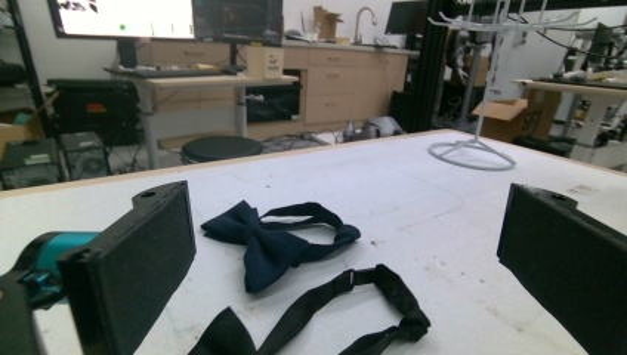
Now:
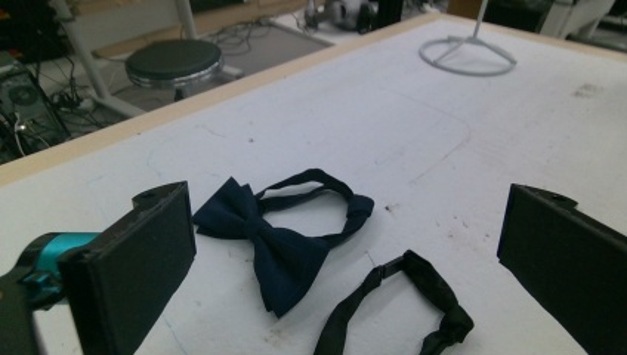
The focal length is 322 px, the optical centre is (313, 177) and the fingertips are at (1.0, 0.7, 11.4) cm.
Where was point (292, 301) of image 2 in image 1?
[267, 281]
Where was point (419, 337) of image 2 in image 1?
[377, 331]
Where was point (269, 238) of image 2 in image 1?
[262, 236]
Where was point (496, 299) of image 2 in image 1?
[460, 318]
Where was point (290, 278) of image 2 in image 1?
[271, 266]
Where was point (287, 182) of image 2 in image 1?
[288, 210]
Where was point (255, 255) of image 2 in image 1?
[246, 251]
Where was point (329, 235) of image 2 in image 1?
[313, 244]
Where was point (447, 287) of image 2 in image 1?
[409, 293]
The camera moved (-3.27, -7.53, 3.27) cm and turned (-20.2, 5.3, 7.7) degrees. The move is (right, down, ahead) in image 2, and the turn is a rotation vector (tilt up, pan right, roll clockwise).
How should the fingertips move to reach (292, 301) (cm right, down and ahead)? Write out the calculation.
Match in image 1: (267, 281)
Lens distortion: small
Without the rotation = (267, 281) rotated by (20.2, -5.3, -7.7) degrees = (246, 172)
Parallax in y = 172 - 301 = -129 px
Pixels from centre = 172 - 177 = -5 px
Depth = (focal length × move down - pixels from centre × move ahead) / parallax = (322 × (-7.53) - (-5) × 3.27) / (-129) = (-2424.66 - (-16.35)) / (-129) = -2408.31 / (-129) = 18.7 cm
Right of the camera = (x - centre x) × depth / focal length = (292 - 313) × 18.7 / 322 = -1.2 cm
Down from the camera = (y - centre y) × depth / focal length = (301 - 177) × 18.7 / 322 = 7.2 cm
From the fingertips = (right, down, depth) - fingertips = (-1.2, 7.2, 18.7) - (1.0, 0.7, 11.4) = (-2.2, 6.5, 7.3) cm
Between the fingers? no
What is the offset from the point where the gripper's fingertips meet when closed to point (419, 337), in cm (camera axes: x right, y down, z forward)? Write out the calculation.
Match in image 1: (377, 331)
Lens distortion: small
Without the rotation = (377, 331) rotated by (20.2, -5.3, -7.7) degrees = (353, 199)
Parallax in y = 199 - 337 = -138 px
Pixels from centre = 199 - 177 = 22 px
Depth = (focal length × move down - pixels from centre × move ahead) / parallax = (322 × (-7.53) - 22 × 3.27) / (-138) = (-2424.66 - 71.94) / (-138) = -2496.6 / (-138) = 18.1 cm
Right of the camera ≈ 6.0 cm
Down from the camera ≈ 9.2 cm
From the fingertips = (right, down, depth) - fingertips = (6.0, 9.2, 18.1) - (1.0, 0.7, 11.4) = (5.0, 8.5, 6.7) cm
Between the fingers? no
